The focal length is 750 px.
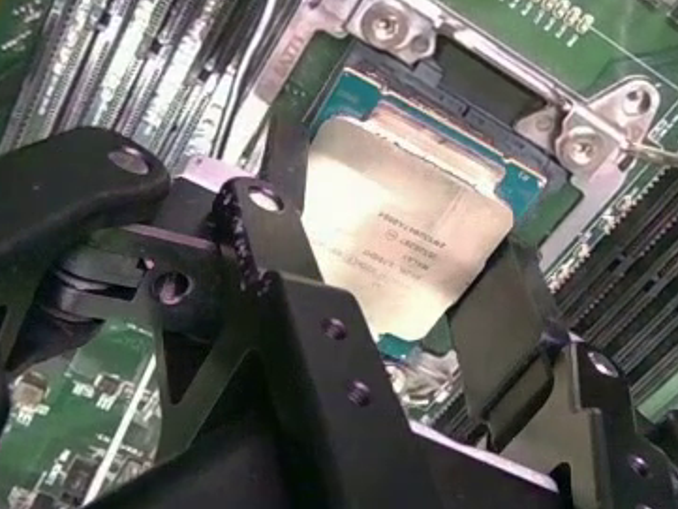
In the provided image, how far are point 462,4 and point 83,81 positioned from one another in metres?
0.075

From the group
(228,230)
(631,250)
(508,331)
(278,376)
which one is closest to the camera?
(278,376)

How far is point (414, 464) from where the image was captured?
0.242ft

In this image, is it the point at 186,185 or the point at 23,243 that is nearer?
the point at 23,243

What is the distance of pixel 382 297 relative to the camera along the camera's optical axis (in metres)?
0.156

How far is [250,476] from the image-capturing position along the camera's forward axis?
73 mm

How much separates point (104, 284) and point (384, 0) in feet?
0.232

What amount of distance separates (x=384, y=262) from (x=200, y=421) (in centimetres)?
6.4

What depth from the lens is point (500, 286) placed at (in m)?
0.145

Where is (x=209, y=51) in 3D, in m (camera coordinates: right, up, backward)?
(-0.025, 0.039, -0.144)

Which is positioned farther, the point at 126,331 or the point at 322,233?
the point at 126,331

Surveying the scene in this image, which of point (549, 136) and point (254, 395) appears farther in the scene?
point (549, 136)

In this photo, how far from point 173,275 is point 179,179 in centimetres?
2.0

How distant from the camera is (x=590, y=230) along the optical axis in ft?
0.533

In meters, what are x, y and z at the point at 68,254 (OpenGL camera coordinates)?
(-0.036, 0.000, -0.100)

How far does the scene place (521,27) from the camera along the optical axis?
0.141 metres

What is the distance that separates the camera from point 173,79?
0.480 feet

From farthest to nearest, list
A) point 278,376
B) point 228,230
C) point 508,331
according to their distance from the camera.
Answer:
point 508,331 > point 228,230 > point 278,376

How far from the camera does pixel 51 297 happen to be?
98mm

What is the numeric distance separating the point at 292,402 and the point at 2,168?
0.047m

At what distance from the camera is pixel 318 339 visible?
8.4 cm

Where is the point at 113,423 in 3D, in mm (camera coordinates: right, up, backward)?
(-60, -45, -198)
